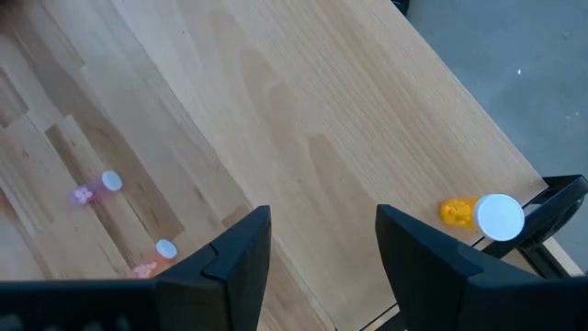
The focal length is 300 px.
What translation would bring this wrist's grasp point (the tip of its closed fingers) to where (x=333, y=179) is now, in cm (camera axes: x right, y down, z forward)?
(1.6, -0.8, 12.8)

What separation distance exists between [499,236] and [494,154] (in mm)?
93

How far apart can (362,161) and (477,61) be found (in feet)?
4.153

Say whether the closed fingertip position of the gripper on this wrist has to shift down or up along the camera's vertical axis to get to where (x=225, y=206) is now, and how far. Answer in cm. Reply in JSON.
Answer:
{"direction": "down", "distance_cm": 3.3}

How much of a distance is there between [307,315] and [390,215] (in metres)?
0.322

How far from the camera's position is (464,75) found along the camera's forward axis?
3.973 feet

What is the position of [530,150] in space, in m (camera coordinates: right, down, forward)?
(0.913, -0.065, 1.173)

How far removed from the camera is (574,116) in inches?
46.56

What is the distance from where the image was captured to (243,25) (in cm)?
25.3

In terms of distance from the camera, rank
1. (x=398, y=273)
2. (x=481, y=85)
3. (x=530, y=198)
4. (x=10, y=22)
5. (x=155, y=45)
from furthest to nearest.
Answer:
(x=481, y=85)
(x=10, y=22)
(x=155, y=45)
(x=530, y=198)
(x=398, y=273)

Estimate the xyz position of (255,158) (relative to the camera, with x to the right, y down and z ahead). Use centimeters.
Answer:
(-3.6, -0.6, 24.2)

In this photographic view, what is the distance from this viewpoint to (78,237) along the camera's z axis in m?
0.388

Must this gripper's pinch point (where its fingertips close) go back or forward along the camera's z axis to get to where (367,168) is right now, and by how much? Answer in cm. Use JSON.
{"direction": "forward", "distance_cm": 12.8}

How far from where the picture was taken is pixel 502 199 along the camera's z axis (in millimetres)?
171

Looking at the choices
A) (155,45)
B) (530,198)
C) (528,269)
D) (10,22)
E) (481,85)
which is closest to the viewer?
(530,198)

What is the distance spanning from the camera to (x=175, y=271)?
61 millimetres

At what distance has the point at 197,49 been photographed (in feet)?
0.830

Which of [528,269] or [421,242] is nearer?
[421,242]

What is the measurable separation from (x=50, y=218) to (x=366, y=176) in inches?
16.50

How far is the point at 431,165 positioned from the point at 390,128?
4.3cm

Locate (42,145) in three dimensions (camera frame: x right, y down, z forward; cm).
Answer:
(-35.4, -2.9, 40.4)

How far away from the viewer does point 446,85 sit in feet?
0.795

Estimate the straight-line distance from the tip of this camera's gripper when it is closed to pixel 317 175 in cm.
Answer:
13.0

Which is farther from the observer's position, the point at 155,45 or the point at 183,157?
the point at 183,157

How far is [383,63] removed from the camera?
0.806 ft

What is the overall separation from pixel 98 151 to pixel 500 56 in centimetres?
143.4

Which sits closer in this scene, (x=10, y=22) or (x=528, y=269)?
(x=528, y=269)
